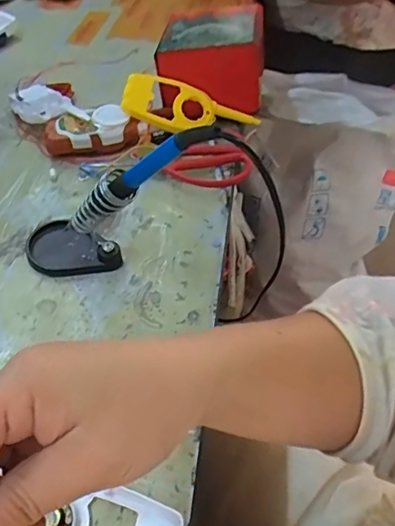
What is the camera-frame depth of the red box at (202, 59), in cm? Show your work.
Edges: (252, 3), (252, 115)
Physical size parallel to the image plane ≈ 13.8 cm
Size in pixels = 115 − 3 = 112 px
Focal length ≈ 480 px
Depth = focal length × physical size ÷ size in pixels = 480 × 13.8 ÷ 112 = 59.1 cm
